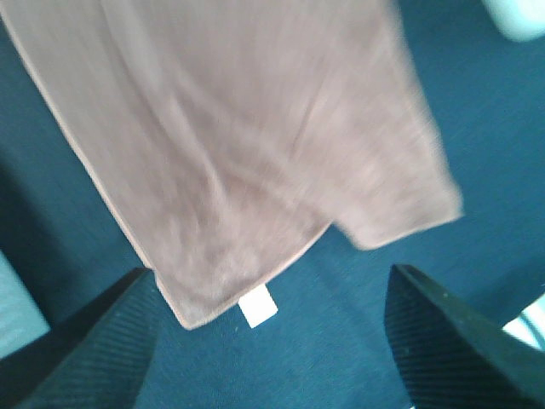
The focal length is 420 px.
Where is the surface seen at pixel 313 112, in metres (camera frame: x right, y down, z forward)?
(0.044, -0.075, 0.433)

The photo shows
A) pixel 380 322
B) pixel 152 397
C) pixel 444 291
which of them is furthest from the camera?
pixel 380 322

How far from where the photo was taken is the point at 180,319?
0.39 m

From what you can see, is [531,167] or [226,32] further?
[531,167]

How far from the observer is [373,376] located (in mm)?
425

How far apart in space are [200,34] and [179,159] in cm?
12.7

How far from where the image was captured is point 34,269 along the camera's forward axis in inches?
14.79

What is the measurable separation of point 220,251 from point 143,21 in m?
0.23

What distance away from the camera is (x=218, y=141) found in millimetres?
414

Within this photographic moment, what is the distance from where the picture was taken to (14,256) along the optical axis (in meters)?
0.37

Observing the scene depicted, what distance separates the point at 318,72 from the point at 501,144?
0.22 m

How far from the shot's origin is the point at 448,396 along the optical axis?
0.282 ft

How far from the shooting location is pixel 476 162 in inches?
18.21

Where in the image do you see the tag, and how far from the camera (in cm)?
(258, 306), 40.8 cm

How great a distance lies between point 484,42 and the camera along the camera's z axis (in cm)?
47.6

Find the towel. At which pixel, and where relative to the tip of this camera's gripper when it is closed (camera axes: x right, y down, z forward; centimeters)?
(238, 144), offset (-3.2, -7.3, 29.6)

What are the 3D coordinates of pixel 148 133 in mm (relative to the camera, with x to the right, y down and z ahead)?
(-117, -50, 403)

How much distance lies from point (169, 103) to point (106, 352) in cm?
34.8

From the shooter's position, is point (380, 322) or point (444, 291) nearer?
point (444, 291)
